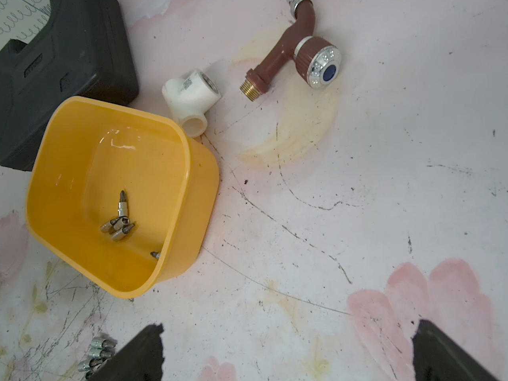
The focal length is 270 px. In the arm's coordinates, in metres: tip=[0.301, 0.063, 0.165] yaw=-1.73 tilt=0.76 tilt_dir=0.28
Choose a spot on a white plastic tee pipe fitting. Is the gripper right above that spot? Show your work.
White plastic tee pipe fitting: at (191, 94)
Where the gripper would land: (352, 284)
Gap right in the image ≈ -0.157 m
Gap up in the image ≈ 0.178 m
Image right, in the arm's axes = (cos(yaw), sin(yaw)) = (cos(-1.73), sin(-1.73)) = (-0.159, -0.987)
Image up, in the arm's axes = (-sin(yaw), cos(yaw)) = (0.987, -0.159)
Move = gap right * image right + gap up * image up = -0.157 * (-0.159, -0.987) + 0.178 * (0.987, -0.159) = (0.201, 0.127) m
Target = tip + move = (0.301, 0.063) + (0.201, 0.127) = (0.502, 0.190) m
Distance to move = sqrt(0.201^2 + 0.127^2) = 0.238 m
Lined up (within 0.02 m)? 0.238 >= 0.02, so no
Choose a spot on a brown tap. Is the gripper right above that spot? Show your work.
Brown tap: at (316, 56)
Where the gripper would land: (352, 284)
Gap right in the image ≈ -0.016 m
Gap up in the image ≈ 0.182 m
Image right, in the arm's axes = (cos(yaw), sin(yaw)) = (cos(-1.73), sin(-1.73)) = (-0.159, -0.987)
Image up, in the arm's axes = (-sin(yaw), cos(yaw)) = (0.987, -0.159)
Move = gap right * image right + gap up * image up = -0.016 * (-0.159, -0.987) + 0.182 * (0.987, -0.159) = (0.182, -0.013) m
Target = tip + move = (0.301, 0.063) + (0.182, -0.013) = (0.483, 0.050) m
Distance to move = sqrt(0.182^2 + (-0.013)^2) = 0.182 m
Lined up (within 0.02 m)? 0.182 >= 0.02, so no
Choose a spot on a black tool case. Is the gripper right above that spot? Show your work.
Black tool case: at (75, 59)
Where the gripper would land: (352, 284)
Gap right in the image ≈ -0.318 m
Gap up in the image ≈ 0.240 m
Image right, in the arm's axes = (cos(yaw), sin(yaw)) = (cos(-1.73), sin(-1.73)) = (-0.159, -0.987)
Image up, in the arm's axes = (-sin(yaw), cos(yaw)) = (0.987, -0.159)
Move = gap right * image right + gap up * image up = -0.318 * (-0.159, -0.987) + 0.240 * (0.987, -0.159) = (0.287, 0.276) m
Target = tip + move = (0.301, 0.063) + (0.287, 0.276) = (0.588, 0.339) m
Distance to move = sqrt(0.287^2 + 0.276^2) = 0.398 m
Lined up (within 0.02 m)? 0.398 >= 0.02, so no
